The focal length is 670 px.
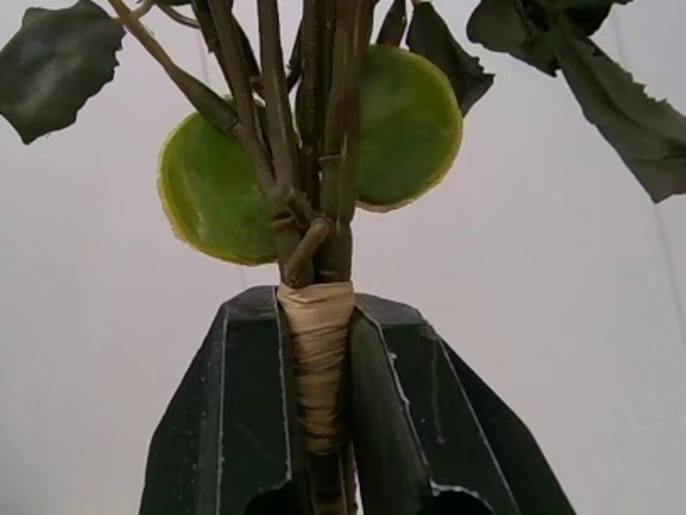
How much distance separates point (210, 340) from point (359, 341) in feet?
0.067

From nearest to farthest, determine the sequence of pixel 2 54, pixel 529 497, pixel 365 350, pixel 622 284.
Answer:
pixel 529 497
pixel 365 350
pixel 2 54
pixel 622 284

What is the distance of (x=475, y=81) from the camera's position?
0.460ft

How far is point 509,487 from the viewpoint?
65 millimetres

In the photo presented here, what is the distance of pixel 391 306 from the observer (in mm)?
96

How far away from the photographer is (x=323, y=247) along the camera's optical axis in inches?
3.89

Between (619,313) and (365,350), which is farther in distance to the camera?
(619,313)

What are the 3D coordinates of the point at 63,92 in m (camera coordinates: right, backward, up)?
(-0.049, -0.111, 0.029)

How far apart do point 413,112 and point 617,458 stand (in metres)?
0.555

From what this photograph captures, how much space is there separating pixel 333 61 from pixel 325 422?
0.052 m

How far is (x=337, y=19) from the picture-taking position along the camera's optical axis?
0.321ft

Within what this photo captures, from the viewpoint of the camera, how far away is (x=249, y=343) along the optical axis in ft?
0.255

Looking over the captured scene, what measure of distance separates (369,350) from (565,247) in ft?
1.752

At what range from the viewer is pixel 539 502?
65 millimetres

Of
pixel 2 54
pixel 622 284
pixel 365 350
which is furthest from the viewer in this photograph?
pixel 622 284

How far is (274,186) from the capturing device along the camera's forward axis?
0.095 meters

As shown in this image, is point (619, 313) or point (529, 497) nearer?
point (529, 497)

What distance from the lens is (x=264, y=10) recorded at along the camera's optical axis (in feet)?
0.326

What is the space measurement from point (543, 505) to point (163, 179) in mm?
71

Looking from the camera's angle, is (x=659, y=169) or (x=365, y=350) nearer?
(x=365, y=350)

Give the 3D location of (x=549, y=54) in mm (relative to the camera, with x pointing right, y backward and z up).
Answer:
(40, -134, 39)

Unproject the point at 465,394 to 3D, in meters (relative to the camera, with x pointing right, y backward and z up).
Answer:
(0.013, -0.073, -0.014)
